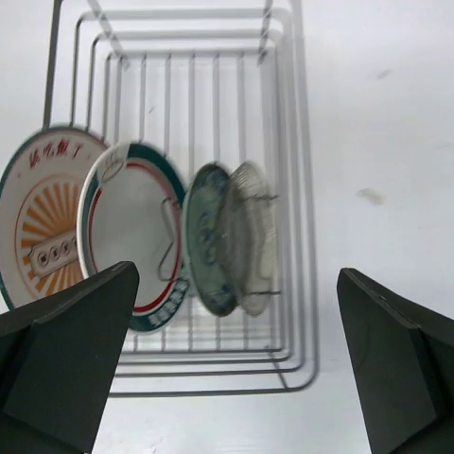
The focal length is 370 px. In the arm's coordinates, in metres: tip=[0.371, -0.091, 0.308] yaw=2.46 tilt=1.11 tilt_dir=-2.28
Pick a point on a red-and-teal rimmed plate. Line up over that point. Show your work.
Red-and-teal rimmed plate: at (131, 194)
Going straight down, the gripper lands at: (236, 298)
Gap right in the picture ≈ -0.099 m
Gap up in the picture ≈ 0.092 m
Picture right, in the arm's axes = (cos(yaw), sin(yaw)) = (cos(2.46), sin(2.46)) = (-0.777, 0.630)
Picture up, in the arm's axes = (-sin(yaw), cos(yaw)) = (-0.630, -0.777)
Move = gap right × picture right + gap up × picture up = -0.099 × (-0.777, 0.630) + 0.092 × (-0.630, -0.777) = (0.019, -0.134) m
Target = tip + move = (0.371, -0.091) + (0.019, -0.134) = (0.390, -0.225) m
Length of the move = √(0.019² + (-0.134)²) = 0.135 m
Lined up before moving (within 0.02 m)? 0.135 ≥ 0.02, so no
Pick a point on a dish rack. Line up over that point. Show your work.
Dish rack: at (203, 82)
Going straight down, the gripper lands at: (236, 298)
Gap right in the picture ≈ -0.045 m
Gap up in the picture ≈ 0.273 m
Picture right, in the arm's axes = (cos(yaw), sin(yaw)) = (cos(2.46), sin(2.46)) = (-0.777, 0.630)
Picture up, in the arm's axes = (-sin(yaw), cos(yaw)) = (-0.630, -0.777)
Move = gap right × picture right + gap up × picture up = -0.045 × (-0.777, 0.630) + 0.273 × (-0.630, -0.777) = (-0.137, -0.240) m
Target = tip + move = (0.371, -0.091) + (-0.137, -0.240) = (0.234, -0.331) m
Length of the move = √((-0.137)² + (-0.240)²) = 0.276 m
Lined up before moving (within 0.02 m)? 0.276 ≥ 0.02, so no
